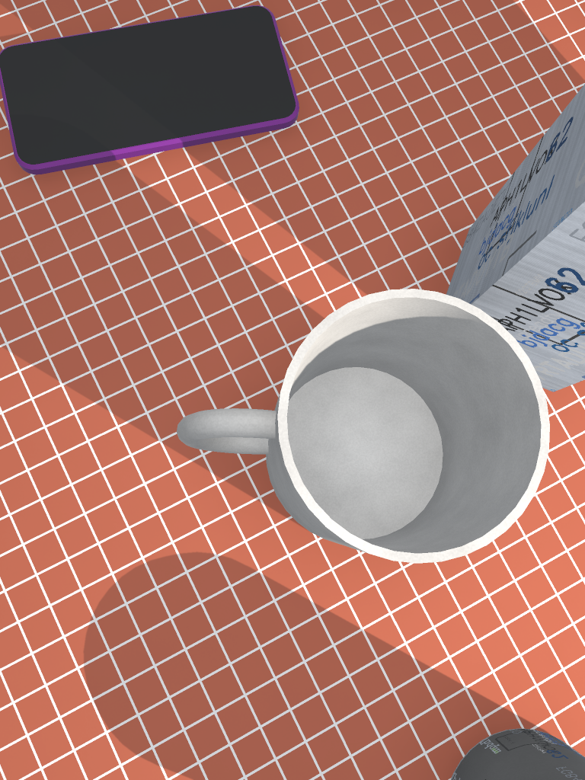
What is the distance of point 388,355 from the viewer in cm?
29.8

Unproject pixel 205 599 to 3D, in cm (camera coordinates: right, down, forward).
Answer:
(-4.0, 9.7, 30.5)

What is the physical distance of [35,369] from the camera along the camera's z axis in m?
0.319

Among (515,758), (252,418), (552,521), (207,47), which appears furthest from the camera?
(207,47)

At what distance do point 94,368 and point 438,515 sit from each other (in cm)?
17.6

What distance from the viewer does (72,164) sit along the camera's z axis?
0.334 m

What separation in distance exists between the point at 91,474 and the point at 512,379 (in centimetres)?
19.5

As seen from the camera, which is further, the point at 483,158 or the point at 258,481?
the point at 483,158

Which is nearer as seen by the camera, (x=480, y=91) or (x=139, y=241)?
(x=139, y=241)

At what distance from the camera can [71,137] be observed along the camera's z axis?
333 millimetres

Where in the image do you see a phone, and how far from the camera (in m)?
(145, 88), 0.341 m

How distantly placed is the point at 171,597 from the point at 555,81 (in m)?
0.344

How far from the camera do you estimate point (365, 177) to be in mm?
350

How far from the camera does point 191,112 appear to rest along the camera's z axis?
0.341 metres

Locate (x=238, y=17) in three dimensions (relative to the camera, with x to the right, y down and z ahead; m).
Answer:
(-0.029, -0.200, 0.353)

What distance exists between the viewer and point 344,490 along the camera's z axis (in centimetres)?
31.5

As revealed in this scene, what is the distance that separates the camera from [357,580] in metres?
0.312

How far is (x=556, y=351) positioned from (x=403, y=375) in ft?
0.230
